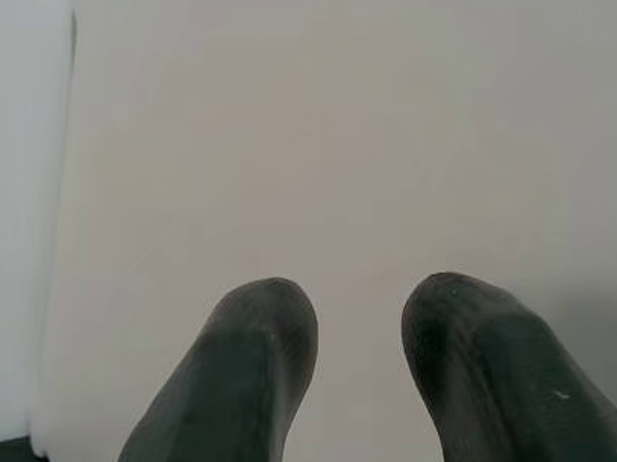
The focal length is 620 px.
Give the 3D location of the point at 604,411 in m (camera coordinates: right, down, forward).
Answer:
(0.030, 0.018, 0.061)

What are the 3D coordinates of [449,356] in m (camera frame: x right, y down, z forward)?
(0.018, 0.016, 0.078)

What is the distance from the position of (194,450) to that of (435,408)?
0.138 ft

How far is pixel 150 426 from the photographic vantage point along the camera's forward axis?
62 millimetres

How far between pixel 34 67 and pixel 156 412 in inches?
18.22

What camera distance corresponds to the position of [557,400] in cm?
6.0

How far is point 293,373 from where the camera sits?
0.264 ft

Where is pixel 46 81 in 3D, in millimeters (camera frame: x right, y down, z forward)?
(-199, -114, 471)

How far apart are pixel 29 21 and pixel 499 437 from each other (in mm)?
479

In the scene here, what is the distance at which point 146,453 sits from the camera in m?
0.059

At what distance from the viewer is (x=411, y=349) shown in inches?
3.82

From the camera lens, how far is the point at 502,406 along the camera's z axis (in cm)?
6.3

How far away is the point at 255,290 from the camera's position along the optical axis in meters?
0.090

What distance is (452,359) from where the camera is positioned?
77 mm

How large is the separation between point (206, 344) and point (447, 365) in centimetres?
3.1

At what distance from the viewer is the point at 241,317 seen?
7.8 centimetres
